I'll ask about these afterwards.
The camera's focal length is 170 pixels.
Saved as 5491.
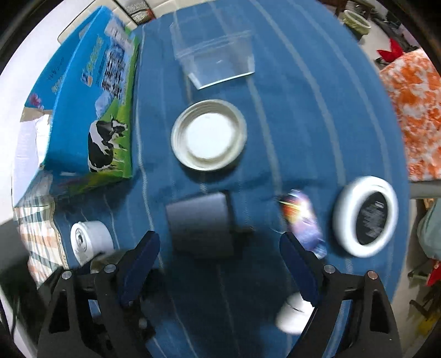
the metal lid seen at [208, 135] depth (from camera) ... 14 centimeters.
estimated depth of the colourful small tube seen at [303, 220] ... 12 centimeters.
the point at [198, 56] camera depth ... 14 centimeters.
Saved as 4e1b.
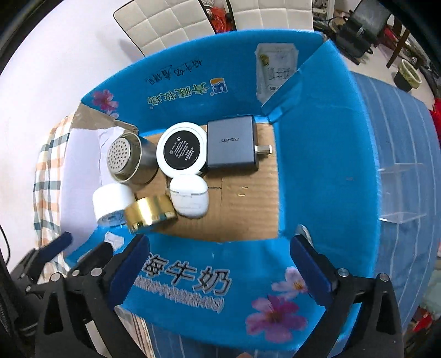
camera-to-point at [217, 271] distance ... 16 centimeters.
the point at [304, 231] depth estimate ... 13 centimeters.
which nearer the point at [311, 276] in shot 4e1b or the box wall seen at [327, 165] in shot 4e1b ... The point at [311, 276] in shot 4e1b.
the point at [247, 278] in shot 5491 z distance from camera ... 13 centimeters.
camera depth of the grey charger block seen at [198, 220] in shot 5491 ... 14 centimeters.
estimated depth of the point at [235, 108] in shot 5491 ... 13 centimeters.
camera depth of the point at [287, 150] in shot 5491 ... 12 centimeters.
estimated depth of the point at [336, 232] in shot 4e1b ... 9 centimeters.
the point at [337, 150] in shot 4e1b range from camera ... 10 centimeters.
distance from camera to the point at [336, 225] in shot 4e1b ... 10 centimeters.
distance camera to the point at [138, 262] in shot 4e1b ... 9 centimeters.
